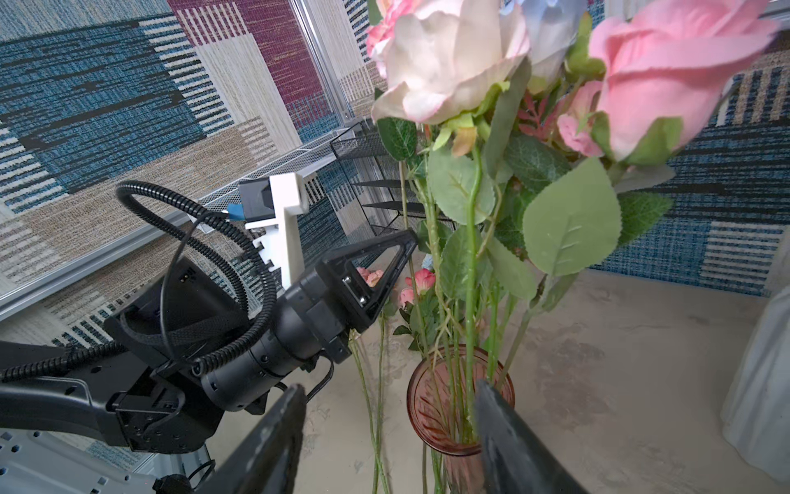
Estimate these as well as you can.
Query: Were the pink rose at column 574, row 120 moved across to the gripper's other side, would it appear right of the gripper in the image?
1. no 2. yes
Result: 1
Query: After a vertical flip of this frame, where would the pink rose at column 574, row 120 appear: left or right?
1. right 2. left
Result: 1
